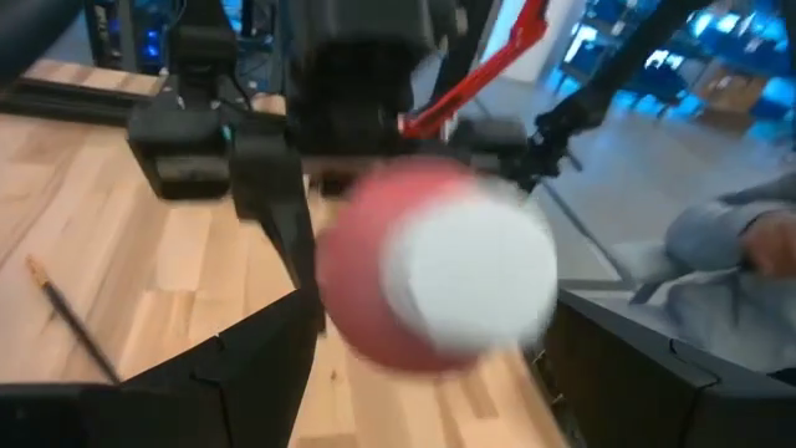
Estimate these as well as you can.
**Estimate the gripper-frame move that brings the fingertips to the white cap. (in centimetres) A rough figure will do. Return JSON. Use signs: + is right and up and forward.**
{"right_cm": 0, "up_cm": 3, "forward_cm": -4}

